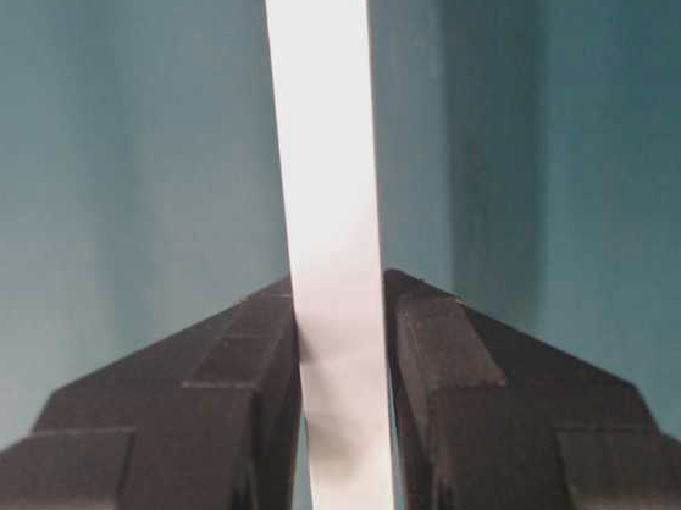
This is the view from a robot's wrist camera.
the spot at x=436, y=128 depth estimate (cm) = 27
dist the spot at x=216, y=234 to the spot at x=194, y=25 (cm) = 7
the spot at x=508, y=286 range from camera (cm) = 28
